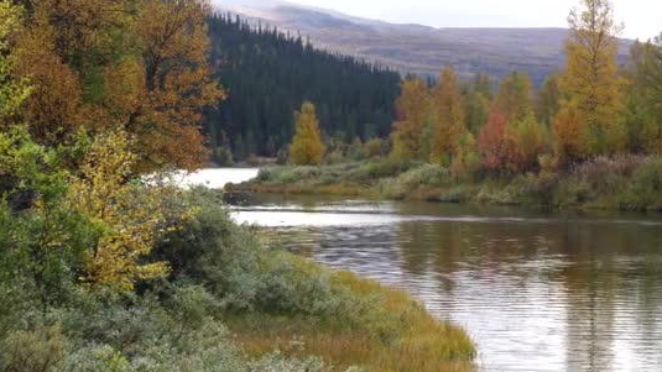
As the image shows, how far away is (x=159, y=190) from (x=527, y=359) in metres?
9.29

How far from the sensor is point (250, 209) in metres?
74.9

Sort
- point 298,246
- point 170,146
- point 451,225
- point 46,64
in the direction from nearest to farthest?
point 46,64 < point 170,146 < point 298,246 < point 451,225

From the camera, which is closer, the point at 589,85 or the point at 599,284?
the point at 599,284

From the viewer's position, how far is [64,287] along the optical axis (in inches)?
606

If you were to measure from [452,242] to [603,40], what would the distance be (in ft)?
120

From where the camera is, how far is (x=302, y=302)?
865 inches

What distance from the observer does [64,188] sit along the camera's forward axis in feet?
49.4

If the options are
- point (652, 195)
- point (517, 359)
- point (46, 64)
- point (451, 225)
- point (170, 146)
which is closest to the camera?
point (517, 359)

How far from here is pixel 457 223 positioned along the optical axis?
60.1 meters

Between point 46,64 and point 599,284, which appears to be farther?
point 599,284

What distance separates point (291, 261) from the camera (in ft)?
94.2

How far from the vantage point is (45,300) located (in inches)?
587

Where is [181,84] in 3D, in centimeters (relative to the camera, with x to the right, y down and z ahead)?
(-522, -354, 3058)

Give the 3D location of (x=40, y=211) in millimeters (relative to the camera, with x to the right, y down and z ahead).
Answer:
(-5112, 457, 15400)

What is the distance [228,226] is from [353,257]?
19.9m

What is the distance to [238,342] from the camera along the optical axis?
58.3ft

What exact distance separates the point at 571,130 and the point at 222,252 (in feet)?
201

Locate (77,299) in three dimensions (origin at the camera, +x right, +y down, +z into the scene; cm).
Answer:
(-449, 201, 1550)

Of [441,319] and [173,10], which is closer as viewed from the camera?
[441,319]

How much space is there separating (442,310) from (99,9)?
14367 millimetres

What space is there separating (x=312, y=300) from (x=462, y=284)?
11.9 m

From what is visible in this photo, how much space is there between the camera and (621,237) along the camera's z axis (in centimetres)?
4891
